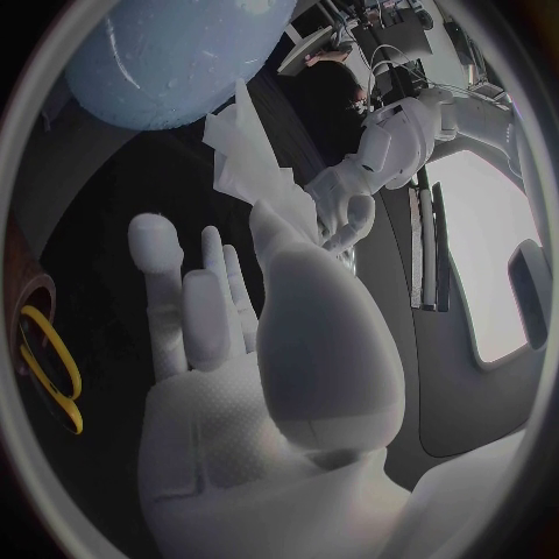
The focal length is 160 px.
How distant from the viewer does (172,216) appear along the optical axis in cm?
48.1

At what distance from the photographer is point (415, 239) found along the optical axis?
40.6 cm

